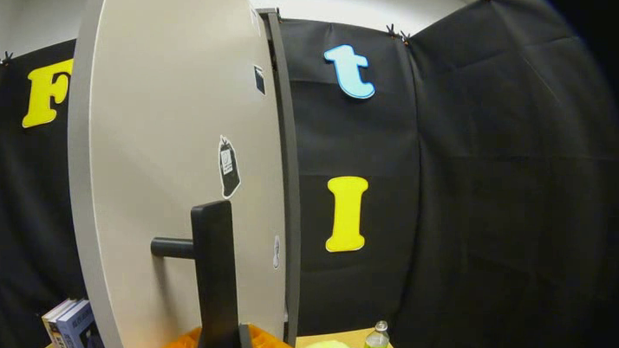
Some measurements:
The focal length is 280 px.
Of the books at <74, 337> and the point at <12, 186>, the one sitting further away is the point at <12, 186>.
The point at <31, 184> is at a depth of 24.4 inches.
The point at <378, 96> sits 39.9 inches from the camera.
In terms of distance to the camera, between the point at <36, 219> and the point at <333, 321> the larger belongs to the point at <333, 321>.
The vector from the books at <74, 337> to the point at <31, 184> has a length of 24.9 inches.
From where the picture was taken, the point at <459, 297> is about 31.4 inches away.
